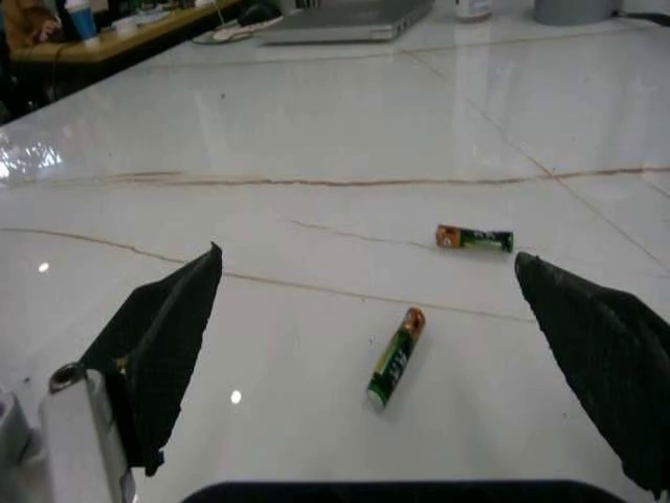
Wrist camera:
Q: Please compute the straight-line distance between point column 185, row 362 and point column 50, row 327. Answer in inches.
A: 8.4 inches
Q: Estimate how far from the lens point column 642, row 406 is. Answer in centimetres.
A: 7.3 centimetres
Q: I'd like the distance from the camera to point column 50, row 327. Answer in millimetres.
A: 236 millimetres
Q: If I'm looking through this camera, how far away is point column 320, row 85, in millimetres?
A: 456 millimetres
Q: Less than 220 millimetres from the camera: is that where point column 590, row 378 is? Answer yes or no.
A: Yes
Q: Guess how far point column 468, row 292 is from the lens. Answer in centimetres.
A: 18.5 centimetres
